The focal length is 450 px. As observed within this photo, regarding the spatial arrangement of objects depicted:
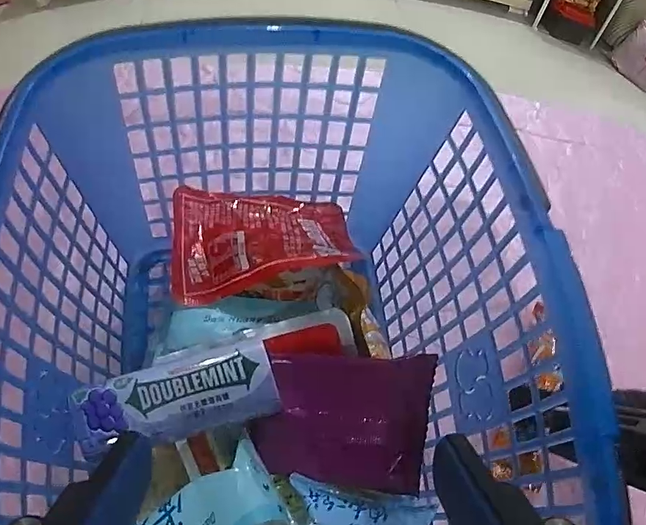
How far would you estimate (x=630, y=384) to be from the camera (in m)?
0.245

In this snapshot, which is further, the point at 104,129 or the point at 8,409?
the point at 104,129

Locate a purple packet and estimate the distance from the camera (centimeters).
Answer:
[348,426], 15.8 centimeters

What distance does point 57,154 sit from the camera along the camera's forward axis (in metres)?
0.148

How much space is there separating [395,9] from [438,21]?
136 mm

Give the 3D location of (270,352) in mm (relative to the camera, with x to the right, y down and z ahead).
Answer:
(-20, 35, 174)

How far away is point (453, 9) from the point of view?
4.265 feet

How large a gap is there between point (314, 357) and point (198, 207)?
0.307 ft

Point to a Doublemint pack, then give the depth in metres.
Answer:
[187,404], 0.148 metres

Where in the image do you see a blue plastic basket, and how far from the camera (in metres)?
[3,294], 0.109 metres

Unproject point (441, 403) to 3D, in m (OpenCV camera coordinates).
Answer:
(0.050, 0.057, 0.177)

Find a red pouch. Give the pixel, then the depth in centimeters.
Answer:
(253, 243), 19.7 centimeters

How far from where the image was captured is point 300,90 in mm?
179

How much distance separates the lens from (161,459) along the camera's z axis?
15.8cm

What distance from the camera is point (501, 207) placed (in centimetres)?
14.1

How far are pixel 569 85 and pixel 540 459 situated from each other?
1473 millimetres

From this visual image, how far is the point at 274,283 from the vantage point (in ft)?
0.650

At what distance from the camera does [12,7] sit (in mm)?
1088

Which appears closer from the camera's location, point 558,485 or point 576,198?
point 558,485

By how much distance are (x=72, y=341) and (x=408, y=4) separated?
4.775 ft

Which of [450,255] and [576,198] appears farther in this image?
[576,198]
